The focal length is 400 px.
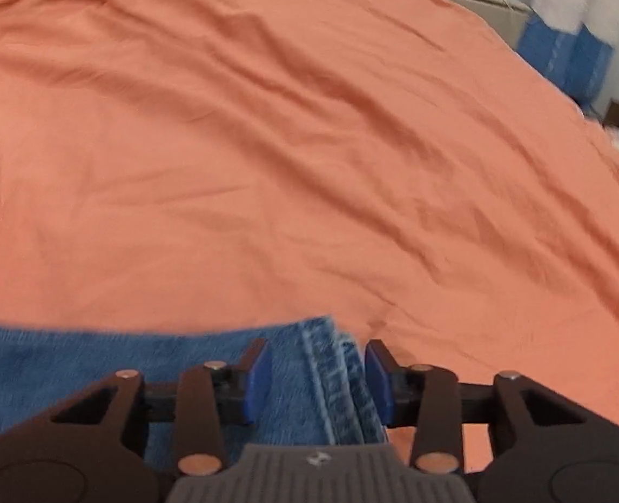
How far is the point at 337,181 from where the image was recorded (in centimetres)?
26.6

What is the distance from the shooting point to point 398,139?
0.30m

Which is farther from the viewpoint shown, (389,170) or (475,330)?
(389,170)

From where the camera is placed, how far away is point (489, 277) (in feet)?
0.80

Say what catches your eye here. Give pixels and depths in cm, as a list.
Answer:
- jeans (81,364): 17.4 cm

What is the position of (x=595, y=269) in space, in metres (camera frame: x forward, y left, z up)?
(0.259, -0.227, -0.014)

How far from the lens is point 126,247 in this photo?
22.1 centimetres

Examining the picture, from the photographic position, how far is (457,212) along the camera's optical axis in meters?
0.27

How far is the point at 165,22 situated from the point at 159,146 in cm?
24.1

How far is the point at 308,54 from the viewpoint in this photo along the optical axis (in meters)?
0.34

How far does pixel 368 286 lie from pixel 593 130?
1.381ft

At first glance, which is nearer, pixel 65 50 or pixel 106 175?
pixel 106 175

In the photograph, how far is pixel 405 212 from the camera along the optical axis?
0.859ft

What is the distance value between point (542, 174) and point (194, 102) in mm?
306

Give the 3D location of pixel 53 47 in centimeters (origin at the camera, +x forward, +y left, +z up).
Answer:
(35.9, 30.6, 24.2)

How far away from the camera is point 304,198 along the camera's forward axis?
262 millimetres

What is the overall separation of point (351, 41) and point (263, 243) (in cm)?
29.0

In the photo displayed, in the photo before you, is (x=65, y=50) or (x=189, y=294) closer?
(x=189, y=294)
